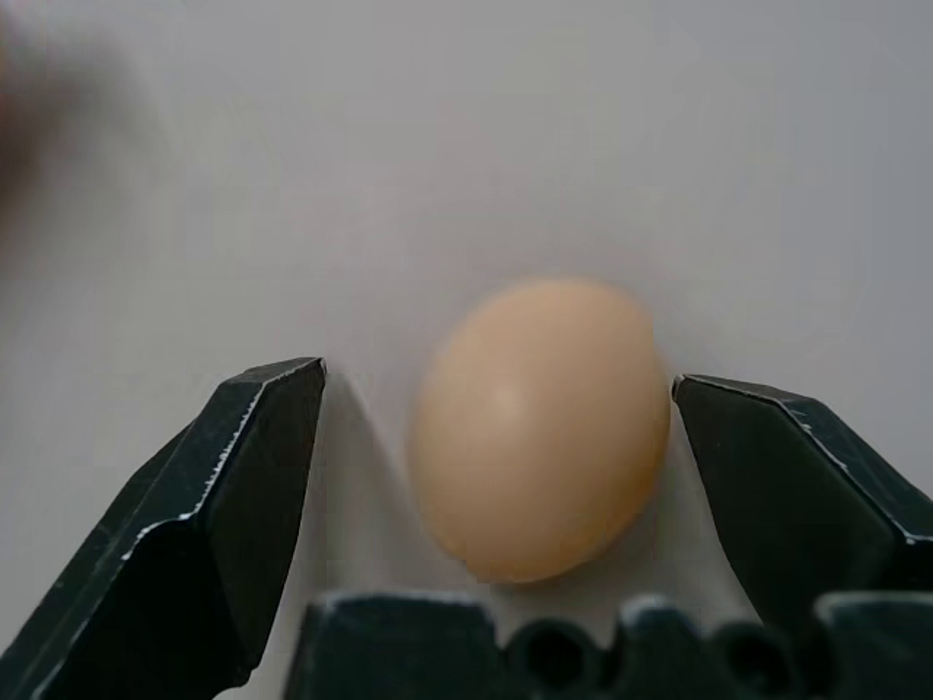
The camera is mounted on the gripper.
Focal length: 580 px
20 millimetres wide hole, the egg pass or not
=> no
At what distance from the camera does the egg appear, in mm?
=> It's about 81 millimetres away.
